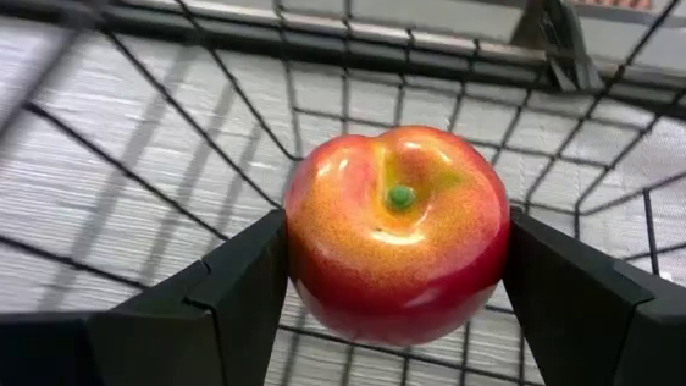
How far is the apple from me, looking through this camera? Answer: 9.6 centimeters
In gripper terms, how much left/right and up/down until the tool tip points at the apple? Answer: Left by 0.3 centimeters, up by 1.2 centimeters
